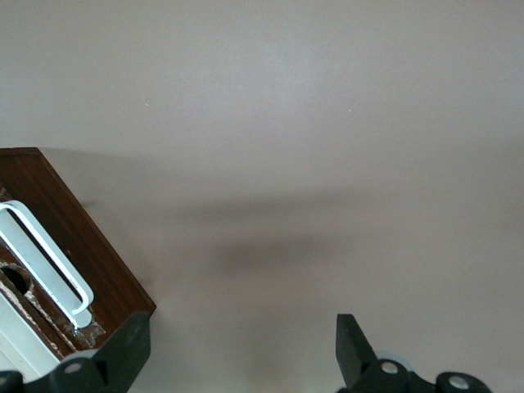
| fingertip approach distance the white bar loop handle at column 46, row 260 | 24.3 cm |
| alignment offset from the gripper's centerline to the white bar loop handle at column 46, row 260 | left: 27.2 cm, down: 6.7 cm |
